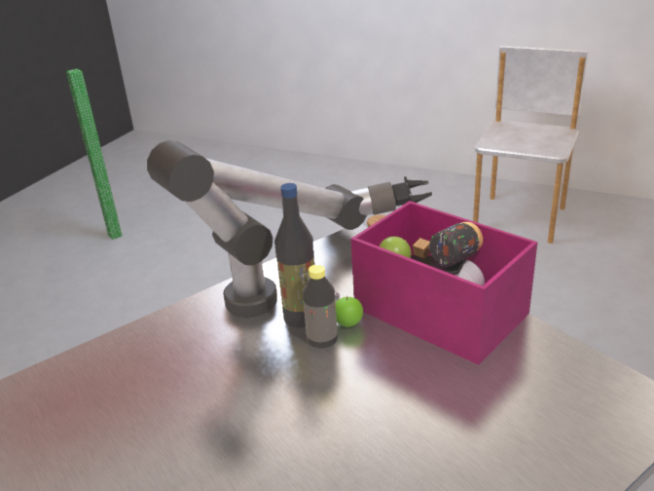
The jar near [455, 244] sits 1.28 m from the camera.
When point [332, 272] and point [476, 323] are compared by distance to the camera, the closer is point [476, 323].
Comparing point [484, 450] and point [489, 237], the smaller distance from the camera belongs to point [484, 450].
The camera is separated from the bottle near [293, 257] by 1.29 m.
